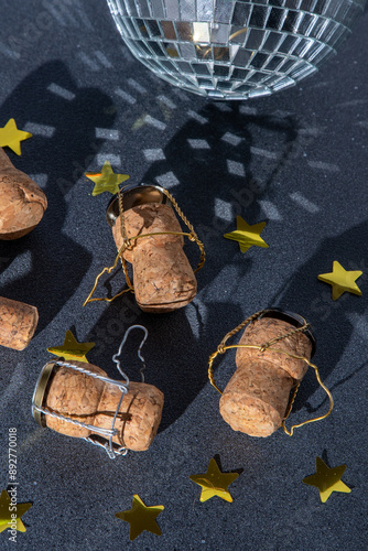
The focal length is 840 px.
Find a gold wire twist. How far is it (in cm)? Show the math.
Pixel: (269, 347)
Endpoints: (229, 331), (328, 413)
Apparent size = sqrt((328 - 229)^2 + (413 - 331)^2) = 129 px
Real size: about 5.0 cm
Distance = focal length * real size / apparent size = 840 * 5.0 / 129 = 32.6 cm
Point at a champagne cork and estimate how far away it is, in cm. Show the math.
Pixel: (98, 406)
Endpoints: (35, 388), (159, 422)
Apparent size = sqrt((159 - 35)^2 + (422 - 388)^2) = 129 px
Real size: about 4.8 cm
Distance = focal length * real size / apparent size = 840 * 4.8 / 129 = 31.3 cm
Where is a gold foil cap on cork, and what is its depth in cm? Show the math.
Pixel: (42, 392)
Endpoints: (36, 422), (49, 362)
Apparent size = sqrt((49 - 36)^2 + (422 - 362)^2) = 61 px
Real size: about 2.3 cm
Distance = focal length * real size / apparent size = 840 * 2.3 / 61 = 31.7 cm
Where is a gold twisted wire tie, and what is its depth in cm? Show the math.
Pixel: (129, 245)
Endpoints: (83, 304), (185, 216)
Apparent size = sqrt((185 - 83)^2 + (304 - 216)^2) = 135 px
Real size: about 5.5 cm
Distance = focal length * real size / apparent size = 840 * 5.5 / 135 = 34.2 cm
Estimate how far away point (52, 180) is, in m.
0.383
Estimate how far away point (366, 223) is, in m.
0.387
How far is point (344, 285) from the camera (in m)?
0.365
